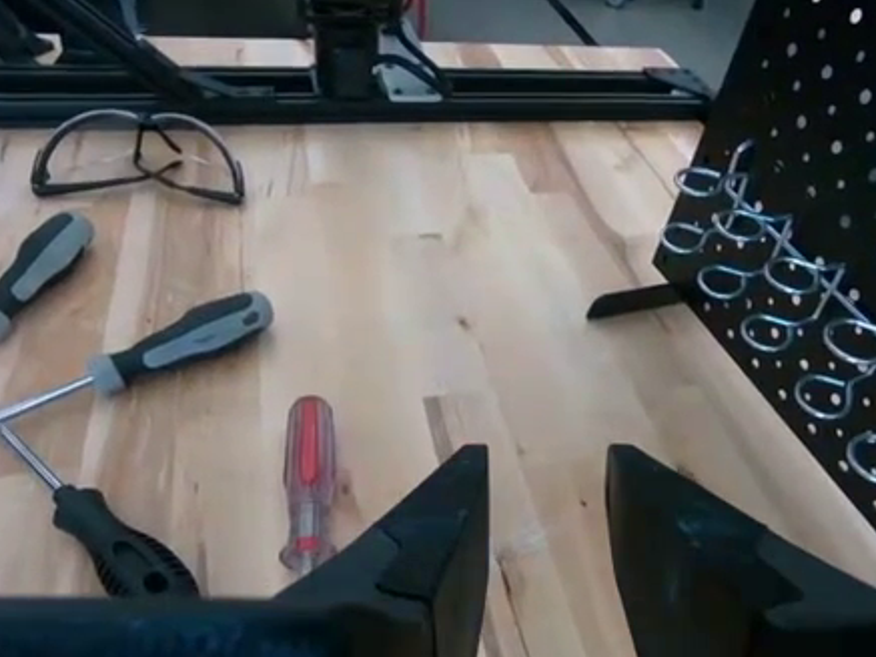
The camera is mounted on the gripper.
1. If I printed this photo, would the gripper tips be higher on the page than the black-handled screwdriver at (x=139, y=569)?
Yes
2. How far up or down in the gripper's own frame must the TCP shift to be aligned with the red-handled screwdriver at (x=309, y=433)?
Down: 9.5 centimeters
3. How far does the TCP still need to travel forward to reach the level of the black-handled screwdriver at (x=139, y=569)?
Approximately 12.3 centimeters
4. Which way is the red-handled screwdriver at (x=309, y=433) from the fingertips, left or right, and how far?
Left: 10.0 centimeters
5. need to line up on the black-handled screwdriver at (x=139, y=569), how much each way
Left: 15.6 centimeters, down: 12.2 centimeters
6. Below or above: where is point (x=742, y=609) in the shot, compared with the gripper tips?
Below
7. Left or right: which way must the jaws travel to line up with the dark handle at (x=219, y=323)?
Left
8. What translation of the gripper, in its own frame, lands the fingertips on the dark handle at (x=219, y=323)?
Left: 16.3 centimeters, down: 5.6 centimeters, forward: 25.3 centimeters
